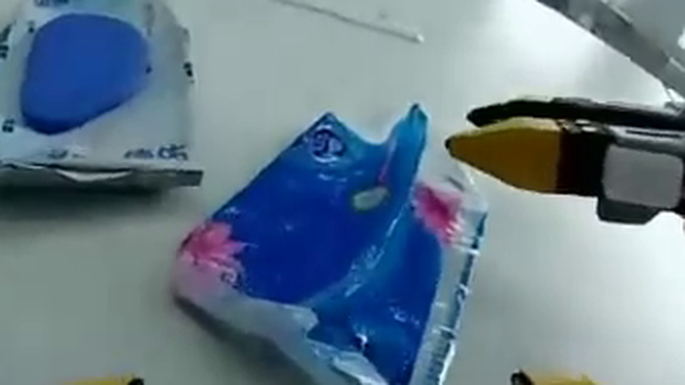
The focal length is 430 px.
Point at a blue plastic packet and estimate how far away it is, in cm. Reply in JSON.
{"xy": [339, 258], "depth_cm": 15.3}
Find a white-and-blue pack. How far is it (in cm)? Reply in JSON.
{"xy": [136, 144], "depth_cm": 17.7}
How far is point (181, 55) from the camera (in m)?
0.224
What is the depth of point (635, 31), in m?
1.770
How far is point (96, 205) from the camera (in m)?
0.163
